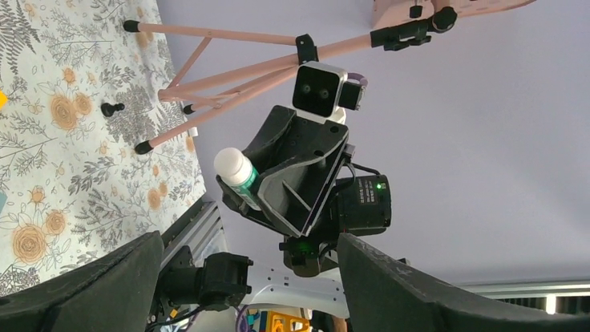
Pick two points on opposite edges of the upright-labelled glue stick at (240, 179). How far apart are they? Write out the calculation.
True span ≈ 1.8 cm
Edges: (231, 189), (253, 167)
Span in the image = √((253 - 231)² + (189 - 167)²) = 31 px
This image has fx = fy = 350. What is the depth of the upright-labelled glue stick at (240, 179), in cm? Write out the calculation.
Depth = focal length × true span / span in the image = 350 × 1.8 / 31 = 20.3 cm
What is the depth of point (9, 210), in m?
0.349
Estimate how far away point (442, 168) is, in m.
0.752
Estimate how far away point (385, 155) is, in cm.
76.8
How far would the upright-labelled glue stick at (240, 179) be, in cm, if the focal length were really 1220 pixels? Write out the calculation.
Depth = focal length × true span / span in the image = 1220 × 1.8 / 31 = 70.8 cm
